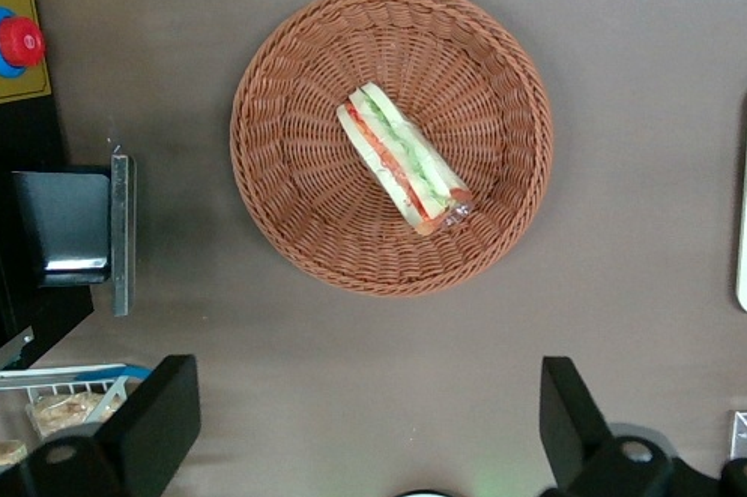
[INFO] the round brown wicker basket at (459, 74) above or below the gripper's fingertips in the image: Above.
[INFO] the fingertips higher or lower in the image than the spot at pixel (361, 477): Higher.
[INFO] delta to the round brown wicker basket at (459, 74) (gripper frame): Right by 5.4 centimetres, up by 8.5 centimetres, forward by 40.5 centimetres.
